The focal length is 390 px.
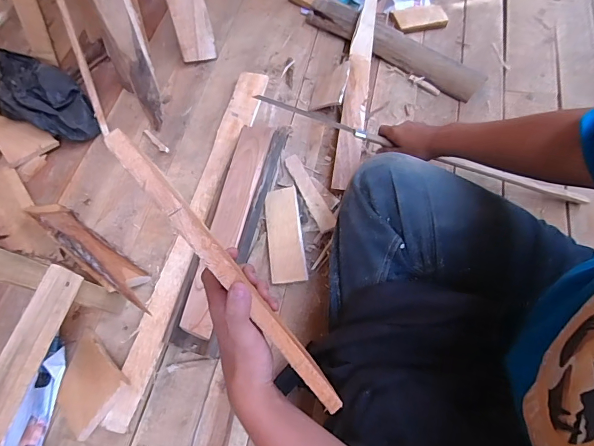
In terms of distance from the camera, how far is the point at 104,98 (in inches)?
34.54

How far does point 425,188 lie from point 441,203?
29 millimetres

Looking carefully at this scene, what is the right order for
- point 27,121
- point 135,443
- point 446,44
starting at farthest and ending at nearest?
point 446,44
point 27,121
point 135,443

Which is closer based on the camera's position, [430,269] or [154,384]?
[430,269]

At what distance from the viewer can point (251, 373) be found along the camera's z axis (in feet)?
1.080

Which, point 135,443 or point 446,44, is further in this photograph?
point 446,44

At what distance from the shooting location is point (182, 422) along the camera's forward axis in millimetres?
576

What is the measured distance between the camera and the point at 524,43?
2.902 ft

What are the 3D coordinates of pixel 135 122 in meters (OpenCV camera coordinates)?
(-0.350, -0.218, 0.839)

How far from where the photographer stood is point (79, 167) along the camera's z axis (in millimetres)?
786

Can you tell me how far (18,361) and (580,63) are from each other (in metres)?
1.144

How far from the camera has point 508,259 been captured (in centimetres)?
48.7

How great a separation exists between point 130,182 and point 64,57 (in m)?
0.345

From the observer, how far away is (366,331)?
463 mm

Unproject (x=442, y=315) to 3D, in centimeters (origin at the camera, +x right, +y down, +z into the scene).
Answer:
(16.3, 10.3, 43.4)

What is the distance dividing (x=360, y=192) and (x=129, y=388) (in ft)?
1.443

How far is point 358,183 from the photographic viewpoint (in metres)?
0.537

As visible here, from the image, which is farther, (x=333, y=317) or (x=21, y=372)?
(x=333, y=317)

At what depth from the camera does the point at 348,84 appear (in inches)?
31.16

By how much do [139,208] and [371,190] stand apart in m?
0.464

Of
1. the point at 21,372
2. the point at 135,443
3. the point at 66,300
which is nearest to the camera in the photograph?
the point at 21,372

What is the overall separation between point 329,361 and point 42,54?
89.6 cm

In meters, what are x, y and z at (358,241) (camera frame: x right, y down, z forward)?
(0.084, 0.025, 0.526)
